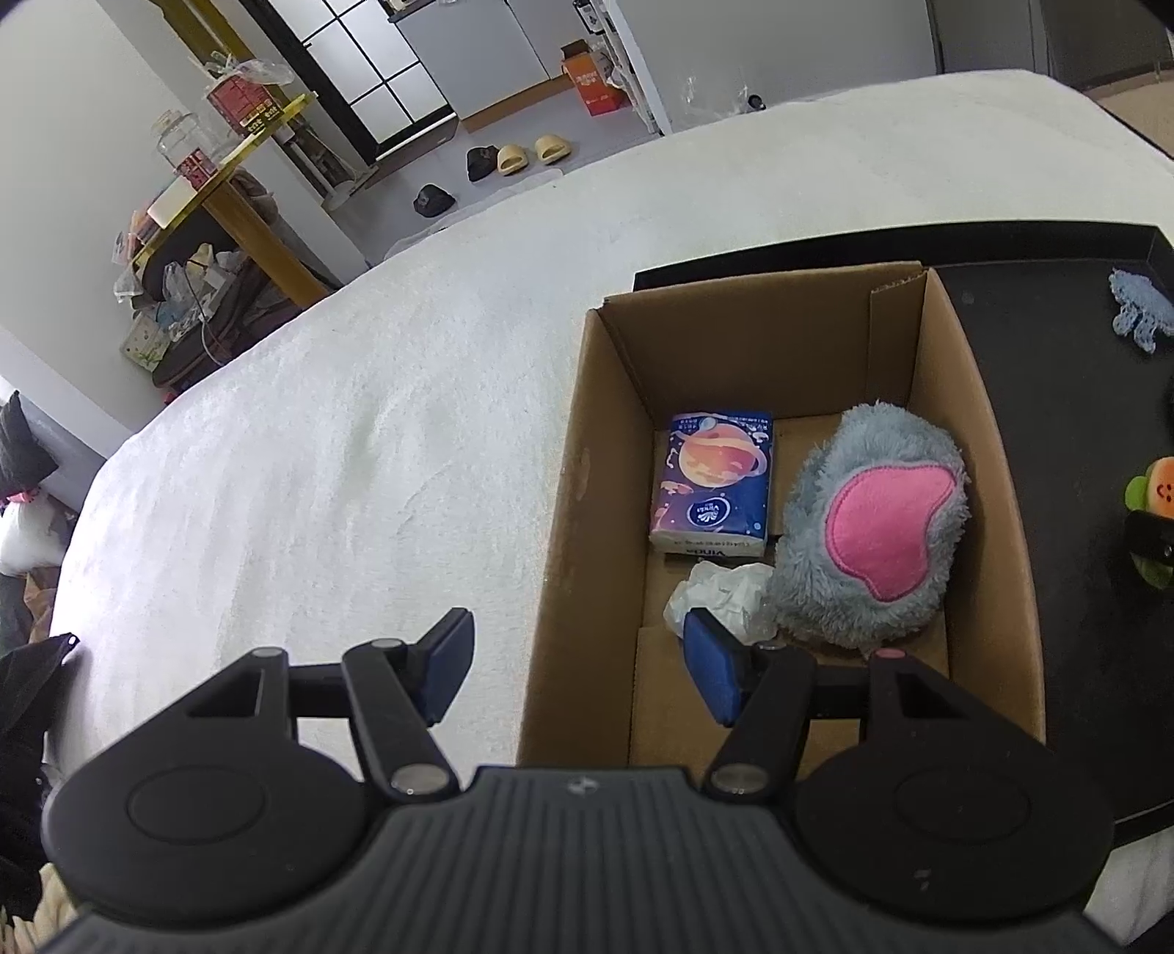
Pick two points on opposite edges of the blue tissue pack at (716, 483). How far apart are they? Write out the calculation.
Real size ~ 4.9 cm
Opposite edges: (658, 480), (768, 487)
Size in the image = sqrt((768 - 658)**2 + (487 - 480)**2) = 110 px
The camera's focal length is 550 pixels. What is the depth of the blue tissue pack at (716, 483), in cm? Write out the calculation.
Distance = focal length * real size / size in the image = 550 * 4.9 / 110 = 24.5 cm
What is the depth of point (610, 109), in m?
1.647
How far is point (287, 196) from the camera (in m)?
1.318
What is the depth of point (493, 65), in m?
1.898
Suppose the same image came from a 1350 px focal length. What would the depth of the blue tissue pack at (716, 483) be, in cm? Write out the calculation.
Distance = focal length * real size / size in the image = 1350 * 4.9 / 110 = 60.1 cm
